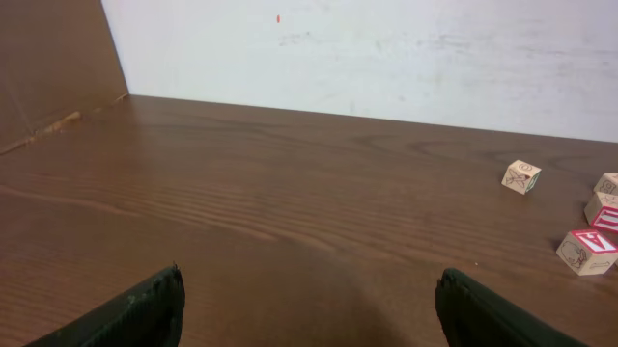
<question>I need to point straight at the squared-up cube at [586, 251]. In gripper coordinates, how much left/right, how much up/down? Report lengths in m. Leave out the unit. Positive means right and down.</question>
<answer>[+0.253, +0.116]</answer>
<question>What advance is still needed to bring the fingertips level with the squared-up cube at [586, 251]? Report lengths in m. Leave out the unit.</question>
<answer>0.154</answer>
